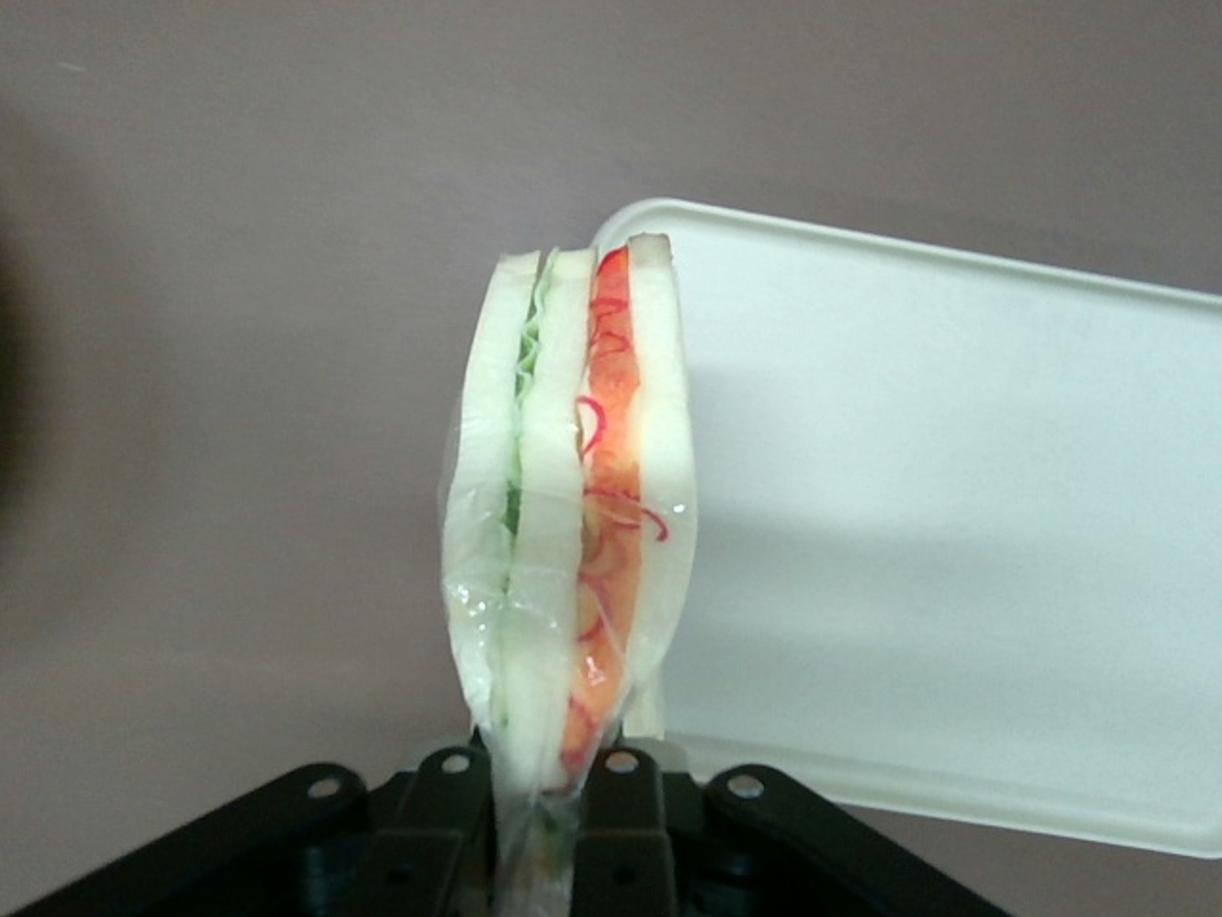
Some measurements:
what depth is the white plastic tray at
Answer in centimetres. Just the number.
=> 35.2
